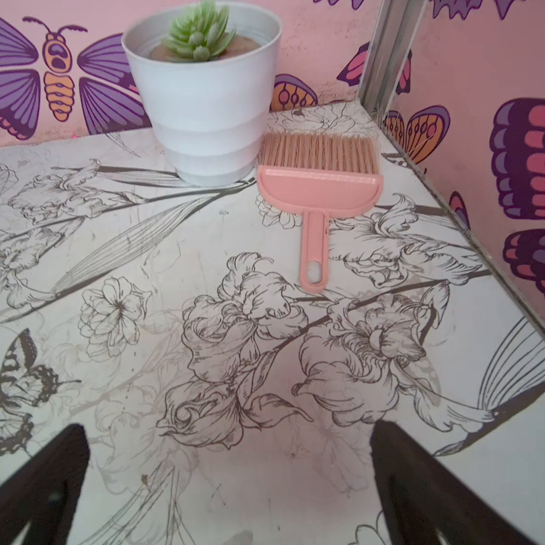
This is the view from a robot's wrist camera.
Which is closer to the hand's fingertips, the pink hand brush at (317, 189) or the potted succulent at (206, 117)?
=> The potted succulent
